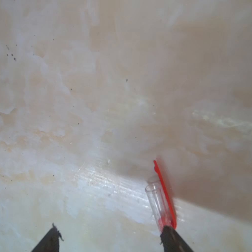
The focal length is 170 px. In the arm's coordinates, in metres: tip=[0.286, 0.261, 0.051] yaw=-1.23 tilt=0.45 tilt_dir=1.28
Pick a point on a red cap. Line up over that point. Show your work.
Red cap: at (162, 203)
Going straight down, the gripper lands at: (126, 200)
Error right in the image ≈ 0.026 m
Error up in the image ≈ 0.002 m
Image right, in the arm's axes = (cos(yaw), sin(yaw)) = (cos(-1.23), sin(-1.23)) = (0.334, -0.942)
Image up, in the arm's axes = (-sin(yaw), cos(yaw)) = (0.942, 0.334)
Move = error right * image right + error up * image up = 0.026 * (0.334, -0.942) + 0.002 * (0.942, 0.334) = (0.011, -0.024) m
Target = tip + move = (0.286, 0.261) + (0.011, -0.024) = (0.297, 0.237) m
Distance to move = sqrt(0.011^2 + (-0.024)^2) = 0.026 m
Lined up before the move (within 0.02 m)? 0.026 >= 0.02, so no
